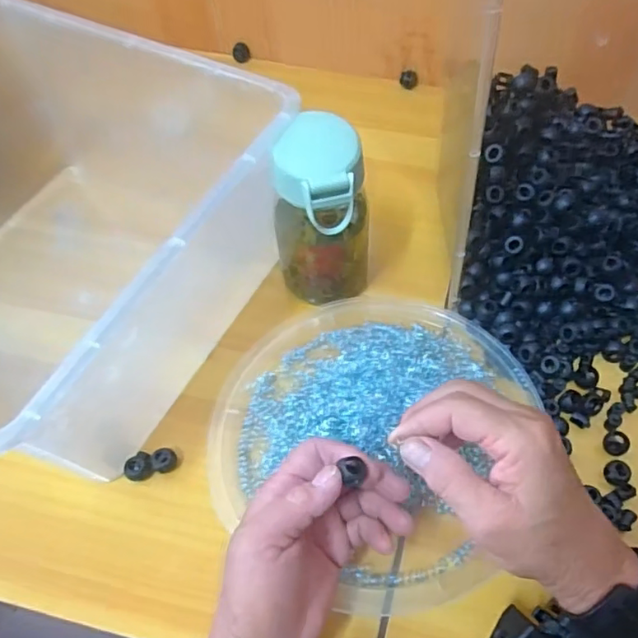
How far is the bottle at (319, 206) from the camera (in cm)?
41.8
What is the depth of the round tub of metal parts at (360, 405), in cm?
40.1
